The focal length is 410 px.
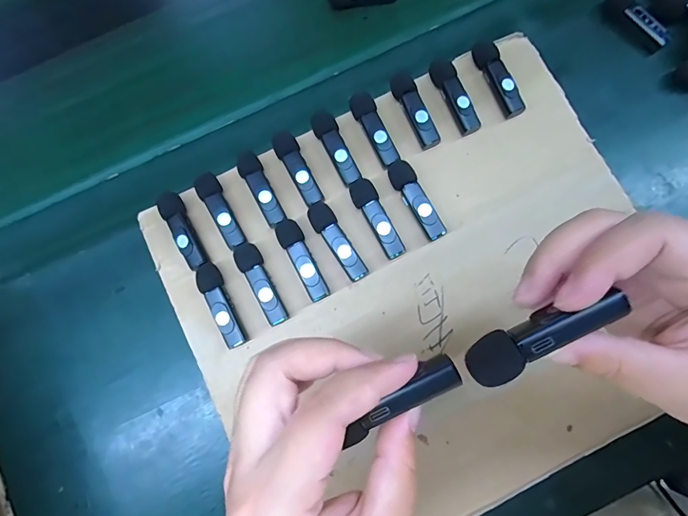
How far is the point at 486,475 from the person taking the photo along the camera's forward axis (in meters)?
0.292

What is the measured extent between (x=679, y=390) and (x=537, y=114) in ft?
0.793

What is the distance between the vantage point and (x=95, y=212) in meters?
0.369

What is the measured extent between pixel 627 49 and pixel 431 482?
1.306 feet

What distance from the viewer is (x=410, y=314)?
1.014ft

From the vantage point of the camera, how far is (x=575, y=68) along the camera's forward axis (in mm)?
364

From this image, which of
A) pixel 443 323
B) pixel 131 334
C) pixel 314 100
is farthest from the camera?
pixel 314 100

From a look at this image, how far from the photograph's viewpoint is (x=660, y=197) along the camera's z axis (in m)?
0.339

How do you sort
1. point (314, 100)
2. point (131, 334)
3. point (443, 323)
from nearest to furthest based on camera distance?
point (443, 323) → point (131, 334) → point (314, 100)

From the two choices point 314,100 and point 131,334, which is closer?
point 131,334

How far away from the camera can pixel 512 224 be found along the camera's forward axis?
31.9 cm

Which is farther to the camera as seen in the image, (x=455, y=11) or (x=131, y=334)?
(x=455, y=11)

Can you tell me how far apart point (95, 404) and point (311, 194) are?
241 mm

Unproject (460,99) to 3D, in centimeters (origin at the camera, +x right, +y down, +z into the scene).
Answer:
(9.1, -12.4, 32.4)

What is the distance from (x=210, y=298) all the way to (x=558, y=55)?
36.2 cm

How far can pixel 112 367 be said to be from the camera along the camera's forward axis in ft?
1.101

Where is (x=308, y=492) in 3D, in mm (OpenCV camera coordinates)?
(-12, 78, 138)

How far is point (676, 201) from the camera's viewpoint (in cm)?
33.8

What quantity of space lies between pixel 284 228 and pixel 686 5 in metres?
0.393

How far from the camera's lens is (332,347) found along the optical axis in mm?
172

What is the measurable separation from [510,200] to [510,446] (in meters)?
0.181

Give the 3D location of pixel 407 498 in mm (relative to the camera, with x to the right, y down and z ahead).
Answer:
(24, 93, 160)
